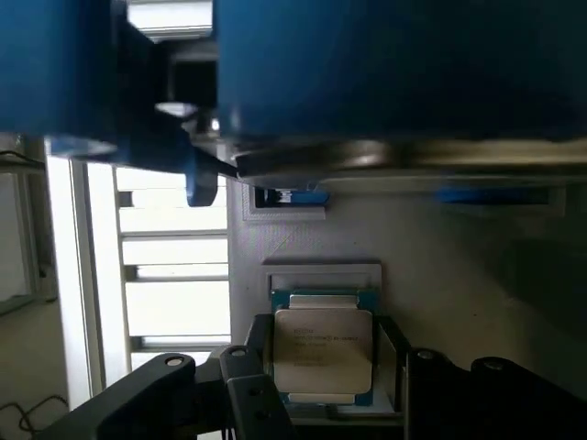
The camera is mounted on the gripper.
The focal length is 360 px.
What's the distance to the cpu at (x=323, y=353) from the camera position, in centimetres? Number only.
13.9
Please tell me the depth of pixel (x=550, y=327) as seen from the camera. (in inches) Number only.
7.1
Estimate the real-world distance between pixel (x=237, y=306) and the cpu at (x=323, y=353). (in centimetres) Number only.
6.2
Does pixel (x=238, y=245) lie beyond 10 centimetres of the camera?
yep
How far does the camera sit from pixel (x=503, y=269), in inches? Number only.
7.0
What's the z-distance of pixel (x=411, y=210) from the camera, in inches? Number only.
7.0
